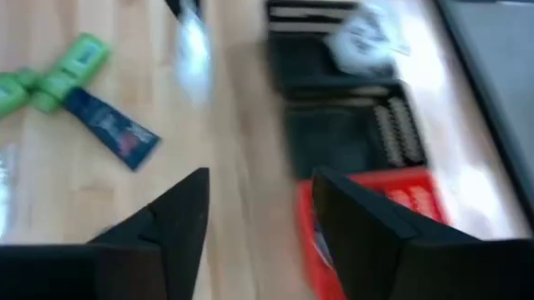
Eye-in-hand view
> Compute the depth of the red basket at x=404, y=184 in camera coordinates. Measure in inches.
12.8 inches
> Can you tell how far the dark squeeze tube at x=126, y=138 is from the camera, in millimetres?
320 millimetres
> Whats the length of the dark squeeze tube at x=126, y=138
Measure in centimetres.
10.1 centimetres
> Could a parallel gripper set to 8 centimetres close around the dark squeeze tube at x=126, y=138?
yes
